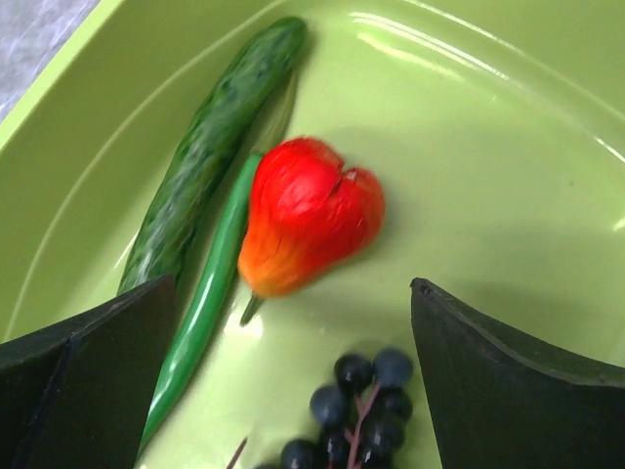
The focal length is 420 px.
How far is the tray at (471, 54) to the red pepper at (310, 230)? (in mm)
Answer: In the real scene, the tray at (471, 54) and the red pepper at (310, 230) are separated by 124 millimetres, point to point.
For this image, determine the depth of the tray at (471, 54). (in mm)
Answer: In this image, the depth of the tray at (471, 54) is roughly 209 millimetres.
Depth estimate for pixel (517, 343), please. (in mm)
Answer: The range from the camera to pixel (517, 343) is 88 millimetres.
Tell me how far into the scene pixel (121, 398) sits, measured from the camera. (in mm)
Answer: The distance between the camera and pixel (121, 398) comes out to 107 millimetres.
Depth ordering question: the red pepper at (310, 230) in front of pixel (112, 266) relative to the camera?
Answer: yes
